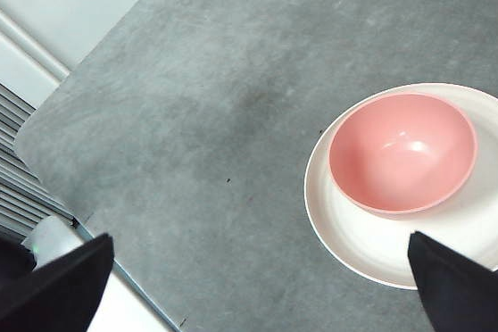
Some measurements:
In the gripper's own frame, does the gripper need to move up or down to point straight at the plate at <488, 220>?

down

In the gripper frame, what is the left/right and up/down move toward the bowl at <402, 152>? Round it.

14 cm right and 7 cm down

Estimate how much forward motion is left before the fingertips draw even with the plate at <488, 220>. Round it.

18 cm

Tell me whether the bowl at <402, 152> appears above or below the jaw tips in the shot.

above

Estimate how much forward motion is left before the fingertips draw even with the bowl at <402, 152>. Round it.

26 cm

